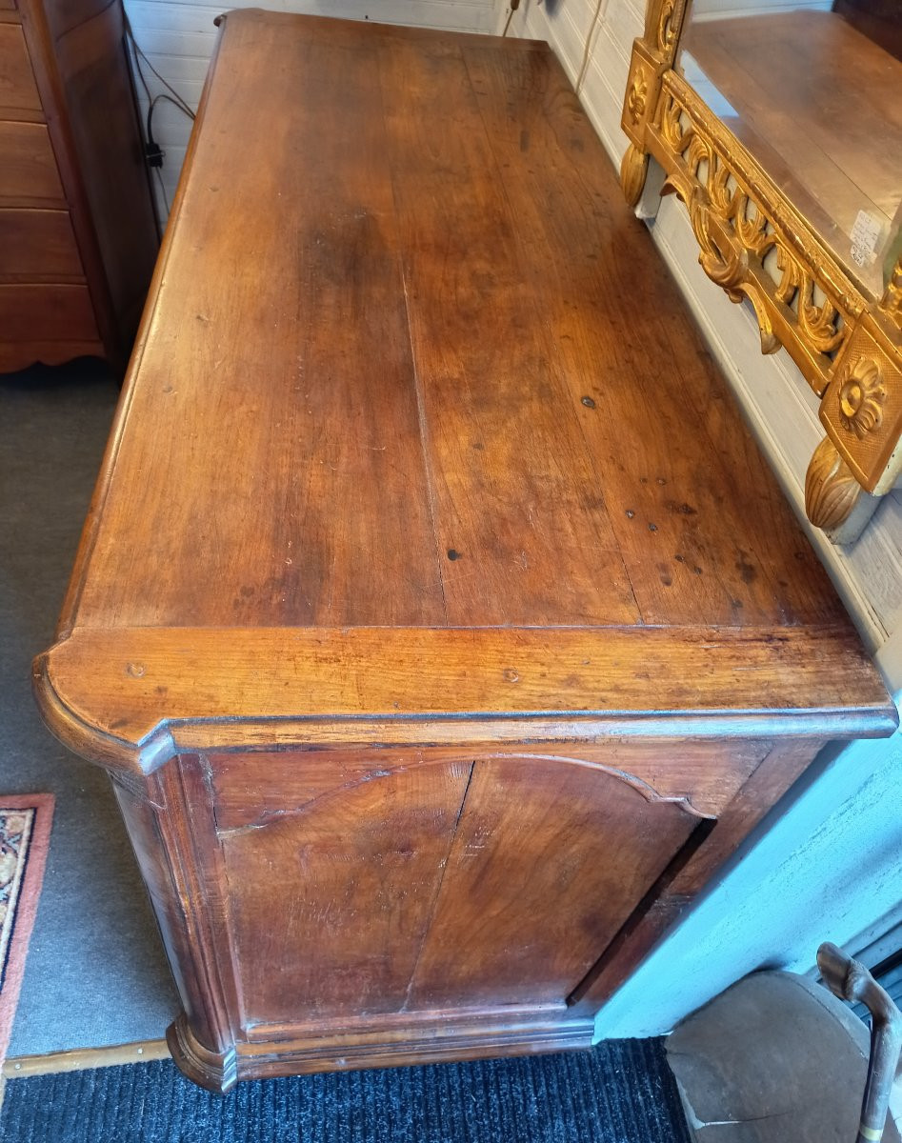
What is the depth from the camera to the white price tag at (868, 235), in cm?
57.2
